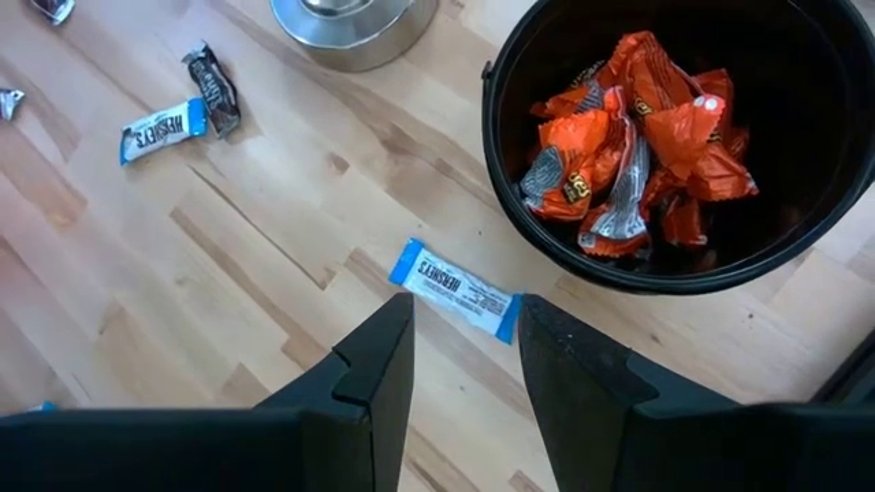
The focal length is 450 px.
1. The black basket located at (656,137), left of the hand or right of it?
Right, no doubt.
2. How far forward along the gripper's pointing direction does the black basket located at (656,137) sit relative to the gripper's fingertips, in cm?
Estimated 12.6 cm.
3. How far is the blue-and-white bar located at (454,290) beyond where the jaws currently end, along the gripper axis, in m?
About 0.170 m along the axis.
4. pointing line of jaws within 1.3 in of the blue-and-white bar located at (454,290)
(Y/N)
N
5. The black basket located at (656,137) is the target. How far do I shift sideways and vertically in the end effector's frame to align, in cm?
To line the gripper up with the black basket located at (656,137) in its own frame, it should move 9.8 cm right and 2.8 cm up.
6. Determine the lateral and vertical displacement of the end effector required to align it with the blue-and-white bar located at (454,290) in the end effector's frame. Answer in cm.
Move the gripper 0.2 cm right and 7.7 cm down.
